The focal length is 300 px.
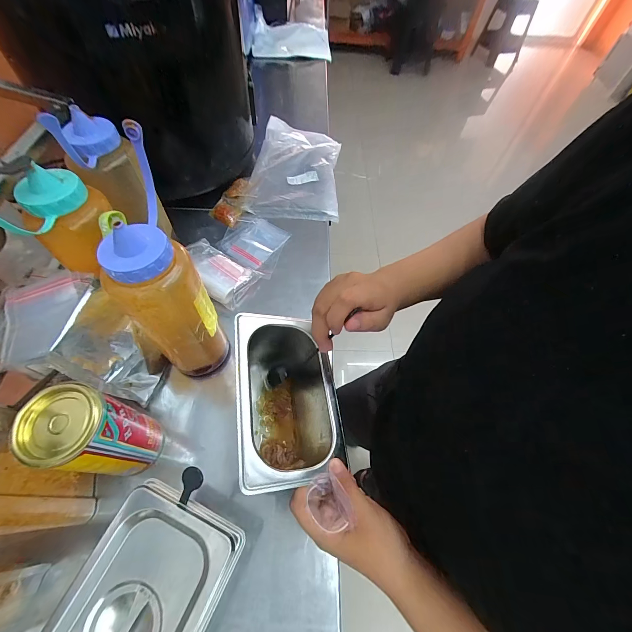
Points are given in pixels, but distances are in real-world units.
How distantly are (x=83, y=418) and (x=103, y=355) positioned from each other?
74 mm

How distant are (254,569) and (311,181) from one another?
2.111 feet

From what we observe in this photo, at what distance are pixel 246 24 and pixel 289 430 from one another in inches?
58.04

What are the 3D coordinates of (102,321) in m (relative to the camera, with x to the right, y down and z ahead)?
(-0.223, 0.006, 0.316)

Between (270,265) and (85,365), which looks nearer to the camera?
(85,365)

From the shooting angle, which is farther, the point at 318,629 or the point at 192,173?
the point at 192,173

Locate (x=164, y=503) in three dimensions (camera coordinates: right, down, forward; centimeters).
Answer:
(-13.2, 16.4, 26.4)

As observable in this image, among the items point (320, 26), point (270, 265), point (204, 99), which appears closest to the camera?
point (270, 265)

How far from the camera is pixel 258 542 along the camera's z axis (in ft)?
1.152

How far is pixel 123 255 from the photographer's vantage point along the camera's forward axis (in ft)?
0.869

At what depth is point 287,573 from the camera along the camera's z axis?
0.336 metres

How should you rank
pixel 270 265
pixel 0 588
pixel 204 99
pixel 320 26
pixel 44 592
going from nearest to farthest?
pixel 0 588
pixel 44 592
pixel 270 265
pixel 204 99
pixel 320 26

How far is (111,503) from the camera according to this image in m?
0.386

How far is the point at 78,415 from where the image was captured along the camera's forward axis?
0.276m

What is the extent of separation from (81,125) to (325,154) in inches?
18.14

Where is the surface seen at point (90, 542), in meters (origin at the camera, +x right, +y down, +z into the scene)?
(-0.269, 0.271, 0.361)

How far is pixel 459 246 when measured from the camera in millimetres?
367

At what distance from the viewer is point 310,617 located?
314mm

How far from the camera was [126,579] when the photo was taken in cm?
24.7

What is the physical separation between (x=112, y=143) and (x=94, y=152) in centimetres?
2.2

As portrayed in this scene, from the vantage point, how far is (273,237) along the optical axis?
22.47 inches

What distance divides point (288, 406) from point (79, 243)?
305mm

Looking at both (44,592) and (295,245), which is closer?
(44,592)
